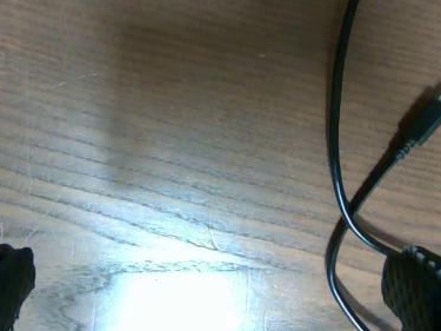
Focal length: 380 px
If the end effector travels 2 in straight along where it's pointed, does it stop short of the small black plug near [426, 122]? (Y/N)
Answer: Y.
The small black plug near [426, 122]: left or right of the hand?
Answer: Right.
